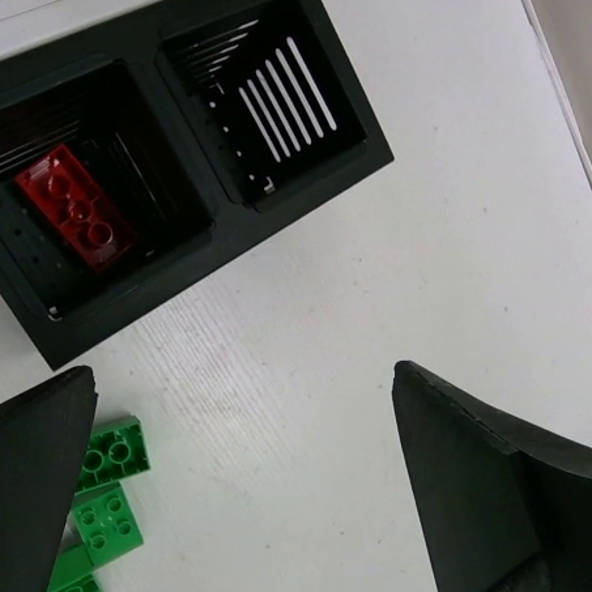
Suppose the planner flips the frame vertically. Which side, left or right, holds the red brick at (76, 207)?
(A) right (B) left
B
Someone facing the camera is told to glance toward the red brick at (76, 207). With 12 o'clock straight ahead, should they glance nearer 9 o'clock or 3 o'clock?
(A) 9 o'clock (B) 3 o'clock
B
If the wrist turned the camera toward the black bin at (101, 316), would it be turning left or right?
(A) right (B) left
B
